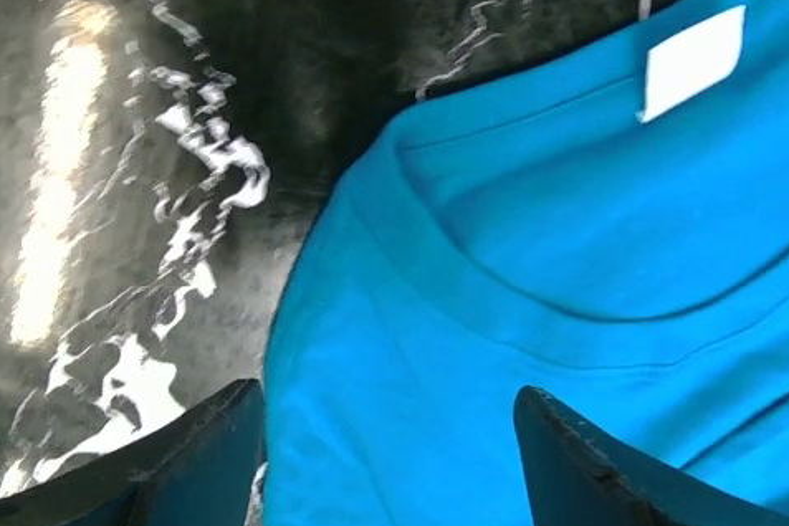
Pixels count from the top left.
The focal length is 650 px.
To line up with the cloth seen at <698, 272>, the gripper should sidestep right.
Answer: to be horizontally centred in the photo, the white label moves left.
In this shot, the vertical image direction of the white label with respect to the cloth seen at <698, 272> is up.
